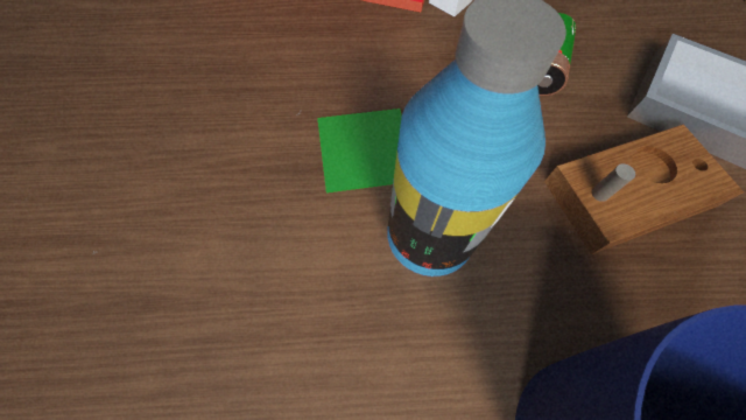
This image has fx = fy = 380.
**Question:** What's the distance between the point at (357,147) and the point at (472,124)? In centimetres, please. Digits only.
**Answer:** 16.6

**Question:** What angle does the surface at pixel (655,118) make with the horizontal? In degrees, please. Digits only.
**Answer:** 90

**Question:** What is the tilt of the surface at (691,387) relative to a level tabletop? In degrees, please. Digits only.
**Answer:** 86

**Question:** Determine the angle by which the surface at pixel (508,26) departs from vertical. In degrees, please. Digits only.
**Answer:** 90

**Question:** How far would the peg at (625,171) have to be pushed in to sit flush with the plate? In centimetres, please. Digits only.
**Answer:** 2.8

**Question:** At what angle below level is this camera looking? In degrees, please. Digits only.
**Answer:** 64

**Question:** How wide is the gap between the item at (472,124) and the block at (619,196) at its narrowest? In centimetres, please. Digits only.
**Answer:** 6.6

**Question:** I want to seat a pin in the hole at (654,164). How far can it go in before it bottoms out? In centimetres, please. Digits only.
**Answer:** 0.7

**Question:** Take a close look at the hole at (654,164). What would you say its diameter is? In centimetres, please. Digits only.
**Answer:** 3.0

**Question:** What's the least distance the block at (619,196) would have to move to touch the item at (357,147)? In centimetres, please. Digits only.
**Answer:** 9.4

